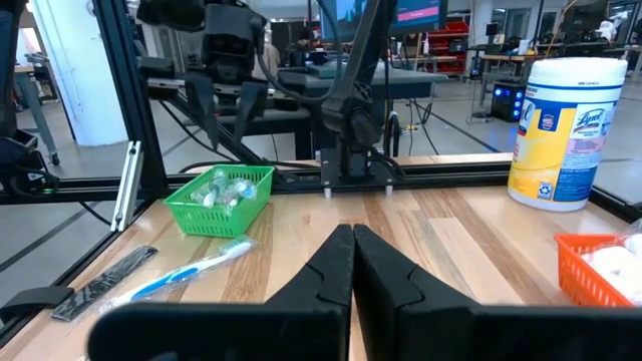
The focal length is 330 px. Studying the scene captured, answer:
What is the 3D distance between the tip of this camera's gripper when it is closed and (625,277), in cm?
31.1

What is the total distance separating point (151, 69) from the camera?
47.1cm

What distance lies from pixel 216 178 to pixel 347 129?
23.0 centimetres

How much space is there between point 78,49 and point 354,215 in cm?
419.4

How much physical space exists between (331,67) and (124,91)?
0.734 meters

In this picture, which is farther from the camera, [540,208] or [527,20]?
[527,20]

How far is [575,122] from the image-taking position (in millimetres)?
435

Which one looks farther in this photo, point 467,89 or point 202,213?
point 467,89

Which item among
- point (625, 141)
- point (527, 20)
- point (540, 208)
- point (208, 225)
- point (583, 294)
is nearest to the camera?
point (583, 294)

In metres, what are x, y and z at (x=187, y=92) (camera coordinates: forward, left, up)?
(0.367, 0.151, 0.100)

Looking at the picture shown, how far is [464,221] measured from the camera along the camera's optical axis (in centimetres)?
47.3

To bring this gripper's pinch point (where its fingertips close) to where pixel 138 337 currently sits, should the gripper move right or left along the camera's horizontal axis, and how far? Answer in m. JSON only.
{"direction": "left", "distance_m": 0.031}

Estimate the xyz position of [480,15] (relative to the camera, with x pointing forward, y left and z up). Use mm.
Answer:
(4509, -2229, 2311)

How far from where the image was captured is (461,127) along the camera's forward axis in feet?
13.017

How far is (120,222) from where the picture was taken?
1.601 feet

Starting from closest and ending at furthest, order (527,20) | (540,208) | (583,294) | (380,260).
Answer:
(380,260) → (583,294) → (540,208) → (527,20)

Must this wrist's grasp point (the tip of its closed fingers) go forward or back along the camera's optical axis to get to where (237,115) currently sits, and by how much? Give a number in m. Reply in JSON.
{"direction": "forward", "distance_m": 0.255}

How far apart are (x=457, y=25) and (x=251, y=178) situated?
197.97 inches

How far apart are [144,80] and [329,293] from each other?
54.8 cm

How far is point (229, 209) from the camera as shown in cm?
42.7

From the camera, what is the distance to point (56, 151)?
136.61 inches

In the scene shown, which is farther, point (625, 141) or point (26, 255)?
point (625, 141)

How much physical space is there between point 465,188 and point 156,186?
1.795ft

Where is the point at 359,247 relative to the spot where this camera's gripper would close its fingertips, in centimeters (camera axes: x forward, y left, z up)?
(-2.3, 0.0, 0.1)

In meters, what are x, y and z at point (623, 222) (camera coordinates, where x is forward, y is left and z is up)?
(0.454, -0.424, -0.057)

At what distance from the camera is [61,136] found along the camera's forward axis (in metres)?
4.045

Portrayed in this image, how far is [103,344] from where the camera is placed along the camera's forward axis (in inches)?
1.42
